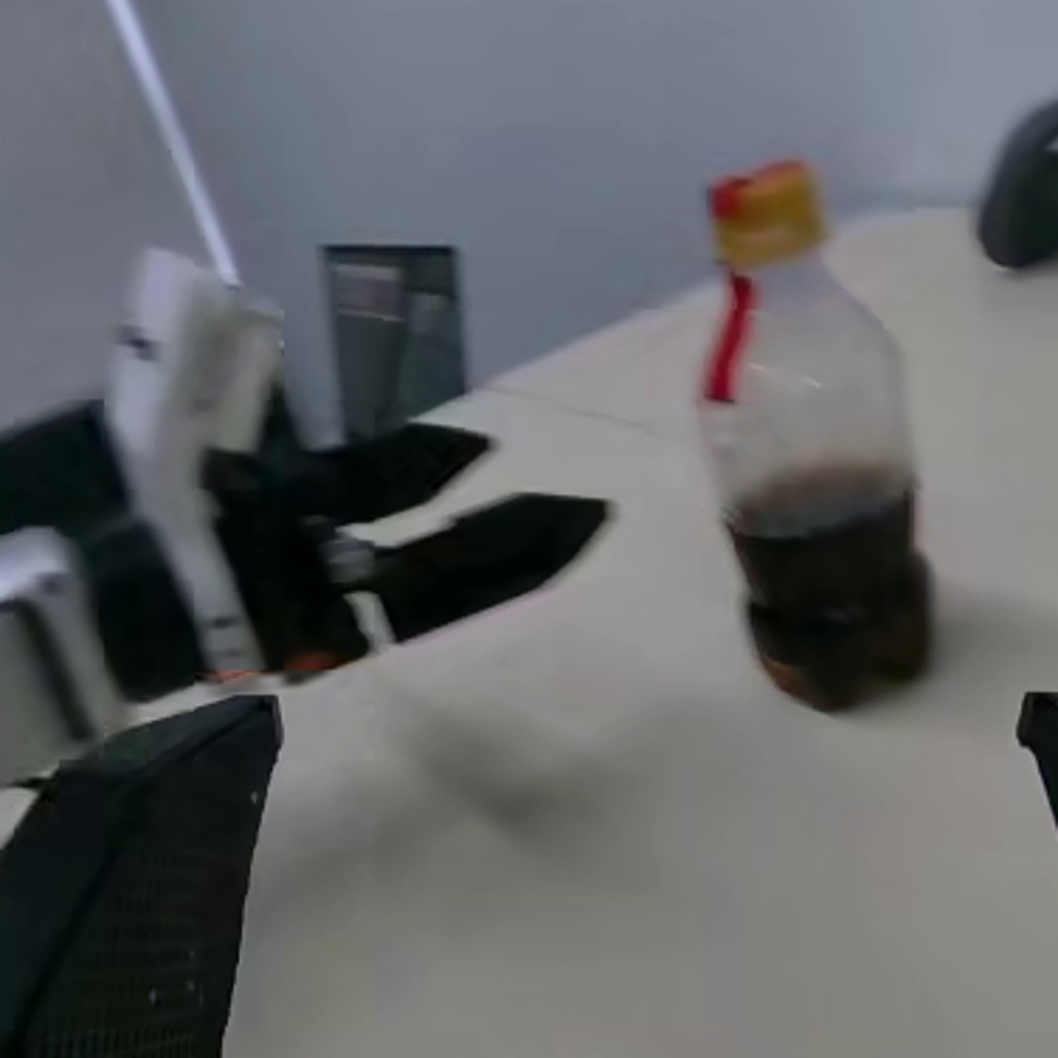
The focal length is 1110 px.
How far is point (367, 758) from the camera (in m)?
0.402
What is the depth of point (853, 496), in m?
0.312
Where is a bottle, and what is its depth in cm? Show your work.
Location: (808, 426)
Endpoints: (771, 168), (844, 706)
Apparent size = √((844 − 771)² + (706 − 168)²) = 543 px
True size ≈ 15.8 cm
Distance from the camera = focal length × true size ÷ apparent size = 1110 × 15.8 ÷ 543 = 32.3 cm
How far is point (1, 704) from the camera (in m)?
0.273
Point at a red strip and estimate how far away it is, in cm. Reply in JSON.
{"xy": [718, 386], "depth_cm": 31.3}
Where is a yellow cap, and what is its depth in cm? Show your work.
Location: (769, 218)
Endpoints: (716, 231), (816, 200)
Apparent size = √((816 − 716)² + (231 − 200)²) = 105 px
True size ≈ 2.7 cm
Distance from the camera = focal length × true size ÷ apparent size = 1110 × 2.7 ÷ 105 = 28.5 cm
